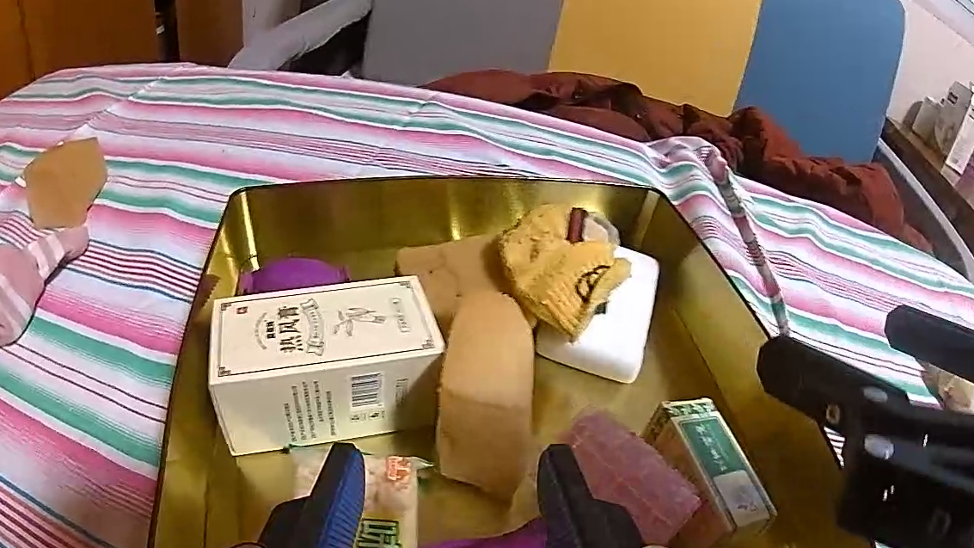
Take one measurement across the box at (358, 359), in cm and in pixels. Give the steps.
Actual span ≈ 9.1 cm
Opposite edges: (208, 379), (442, 349)
Apparent span = √((442 − 208)² + (379 − 349)²) = 236 px
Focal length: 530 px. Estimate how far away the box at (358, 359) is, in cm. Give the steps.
Depth = focal length × actual span ÷ apparent span = 530 × 9.1 ÷ 236 = 20.4 cm
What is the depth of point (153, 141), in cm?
41.3
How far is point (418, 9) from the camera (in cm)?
90.3
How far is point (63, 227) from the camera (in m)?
0.32
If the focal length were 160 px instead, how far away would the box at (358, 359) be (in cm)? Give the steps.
Depth = focal length × actual span ÷ apparent span = 160 × 9.1 ÷ 236 = 6.2 cm
